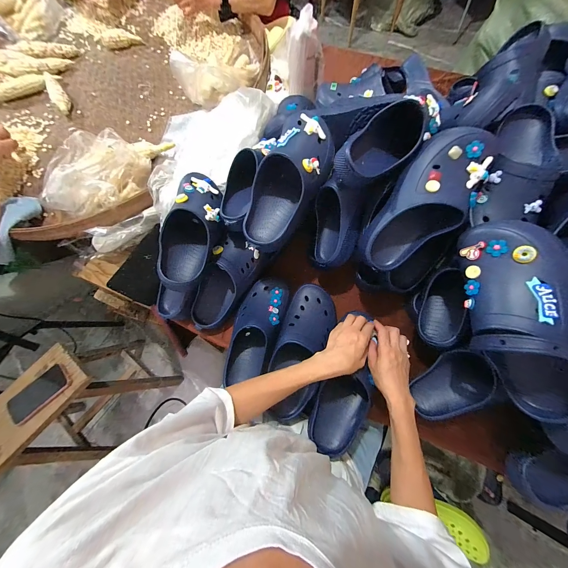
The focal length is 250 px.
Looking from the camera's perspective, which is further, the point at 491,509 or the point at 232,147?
the point at 491,509

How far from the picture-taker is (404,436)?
0.41 metres

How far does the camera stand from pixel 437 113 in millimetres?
482

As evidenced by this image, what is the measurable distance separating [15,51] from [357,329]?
149.0 cm

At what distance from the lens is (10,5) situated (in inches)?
37.62

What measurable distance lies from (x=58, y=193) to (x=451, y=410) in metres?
1.02

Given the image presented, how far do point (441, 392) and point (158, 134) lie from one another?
3.515 feet

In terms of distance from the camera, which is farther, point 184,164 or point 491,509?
point 491,509

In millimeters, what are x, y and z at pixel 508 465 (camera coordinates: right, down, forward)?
(425, 343, 470)

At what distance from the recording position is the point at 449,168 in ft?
1.37

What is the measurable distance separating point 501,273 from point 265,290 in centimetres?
42.5

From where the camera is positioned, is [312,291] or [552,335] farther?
[312,291]

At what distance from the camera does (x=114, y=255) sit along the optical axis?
0.67 m

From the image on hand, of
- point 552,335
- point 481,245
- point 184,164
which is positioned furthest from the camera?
point 184,164

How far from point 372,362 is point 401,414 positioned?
9.5 centimetres

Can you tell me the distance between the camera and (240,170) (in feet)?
1.75

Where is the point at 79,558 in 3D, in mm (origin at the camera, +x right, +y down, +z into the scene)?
(-129, 173, 157)

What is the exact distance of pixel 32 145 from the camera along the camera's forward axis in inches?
30.82

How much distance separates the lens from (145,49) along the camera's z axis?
93.1 centimetres

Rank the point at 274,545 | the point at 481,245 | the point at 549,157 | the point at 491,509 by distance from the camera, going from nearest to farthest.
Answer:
the point at 274,545 < the point at 481,245 < the point at 549,157 < the point at 491,509

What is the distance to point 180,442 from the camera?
274 millimetres

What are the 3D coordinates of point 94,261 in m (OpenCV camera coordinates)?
(-0.513, -0.060, 0.673)

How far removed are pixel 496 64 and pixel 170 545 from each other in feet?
3.06
